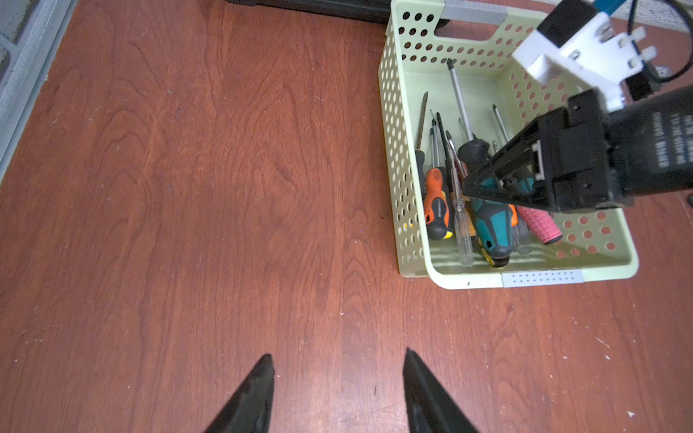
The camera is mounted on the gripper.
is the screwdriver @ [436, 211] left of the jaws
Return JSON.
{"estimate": false}

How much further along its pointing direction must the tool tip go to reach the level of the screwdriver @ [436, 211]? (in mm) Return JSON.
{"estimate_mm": 163}

